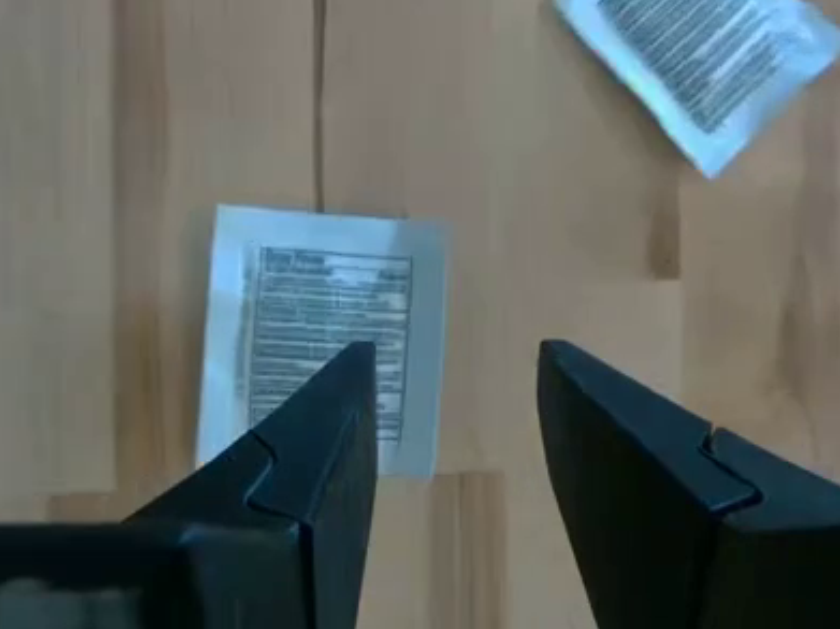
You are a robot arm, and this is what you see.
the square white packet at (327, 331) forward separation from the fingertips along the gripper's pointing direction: 4.4 centimetres
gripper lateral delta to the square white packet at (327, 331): 2.8 centimetres left
